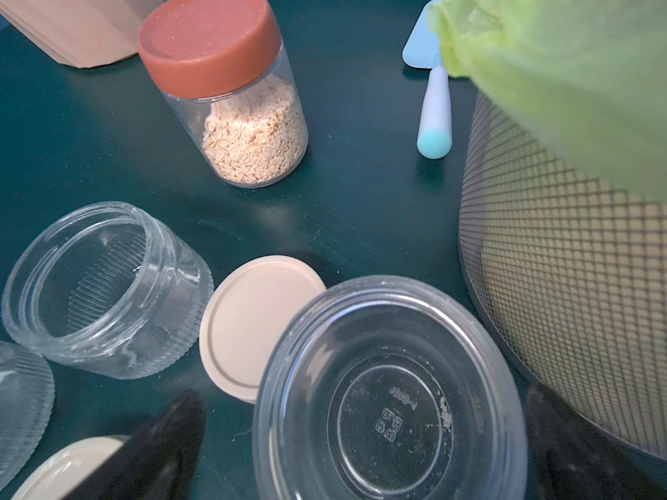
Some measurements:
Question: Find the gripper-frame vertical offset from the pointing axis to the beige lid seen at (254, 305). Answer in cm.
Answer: 5.0 cm down

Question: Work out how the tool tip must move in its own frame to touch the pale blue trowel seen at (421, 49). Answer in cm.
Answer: 6.4 cm right; 8.2 cm up; 31.1 cm forward

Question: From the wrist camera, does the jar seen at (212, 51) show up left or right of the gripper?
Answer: left

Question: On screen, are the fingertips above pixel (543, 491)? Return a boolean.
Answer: true

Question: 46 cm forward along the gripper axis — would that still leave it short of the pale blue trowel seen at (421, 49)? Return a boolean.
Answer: false

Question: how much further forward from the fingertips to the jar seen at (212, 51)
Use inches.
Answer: 5.4 in

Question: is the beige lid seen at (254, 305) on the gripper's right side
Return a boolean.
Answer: false

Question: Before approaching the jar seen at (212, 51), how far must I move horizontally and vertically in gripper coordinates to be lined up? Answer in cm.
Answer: 8.0 cm left; 8.4 cm up

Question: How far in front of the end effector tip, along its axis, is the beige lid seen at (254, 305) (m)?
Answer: 0.101 m

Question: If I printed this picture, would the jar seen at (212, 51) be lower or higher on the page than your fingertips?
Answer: higher

